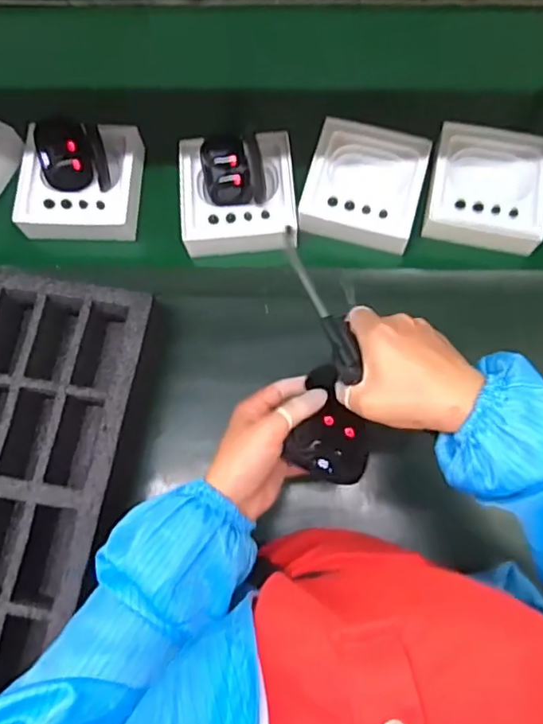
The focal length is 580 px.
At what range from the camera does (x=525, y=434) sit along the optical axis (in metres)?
0.357

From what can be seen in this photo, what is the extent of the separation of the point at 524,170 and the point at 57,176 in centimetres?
57.2

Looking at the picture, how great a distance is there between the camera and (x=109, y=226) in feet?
2.327

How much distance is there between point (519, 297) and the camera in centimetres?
67.7

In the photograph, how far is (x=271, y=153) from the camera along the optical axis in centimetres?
70.8

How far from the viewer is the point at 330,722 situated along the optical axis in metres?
0.236

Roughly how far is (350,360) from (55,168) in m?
0.495

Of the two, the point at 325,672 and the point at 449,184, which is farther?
the point at 449,184

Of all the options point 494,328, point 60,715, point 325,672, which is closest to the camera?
point 325,672

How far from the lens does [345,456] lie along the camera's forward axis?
478 mm

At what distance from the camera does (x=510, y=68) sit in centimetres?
95.3

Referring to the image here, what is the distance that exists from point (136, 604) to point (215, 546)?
0.200ft

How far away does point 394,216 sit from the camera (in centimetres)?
68.3

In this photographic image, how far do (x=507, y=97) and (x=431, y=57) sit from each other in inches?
5.97

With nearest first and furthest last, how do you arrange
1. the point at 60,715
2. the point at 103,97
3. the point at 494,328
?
the point at 60,715 → the point at 494,328 → the point at 103,97

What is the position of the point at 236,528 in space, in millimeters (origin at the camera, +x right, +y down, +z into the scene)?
(-24, 119, 419)

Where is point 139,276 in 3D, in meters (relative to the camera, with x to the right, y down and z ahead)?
(-0.158, -0.103, 0.703)

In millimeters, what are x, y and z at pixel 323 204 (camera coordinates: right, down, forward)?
(63, -190, 697)

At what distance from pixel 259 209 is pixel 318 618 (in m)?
0.516

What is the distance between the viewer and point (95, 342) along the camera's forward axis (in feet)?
2.193

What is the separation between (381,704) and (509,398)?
20.6 cm

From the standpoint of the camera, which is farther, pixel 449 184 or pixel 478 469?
pixel 449 184

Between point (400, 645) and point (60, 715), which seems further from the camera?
point (60, 715)
